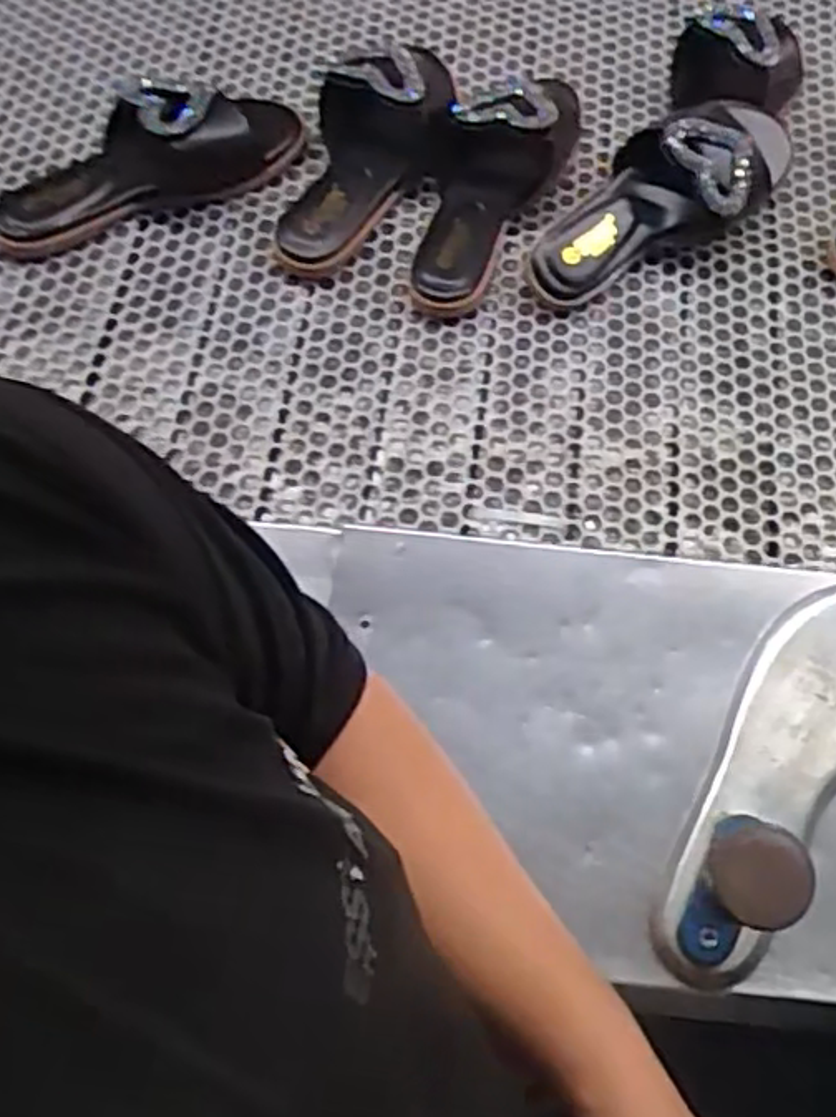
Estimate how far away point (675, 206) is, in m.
0.711
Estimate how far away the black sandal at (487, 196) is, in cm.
75.5
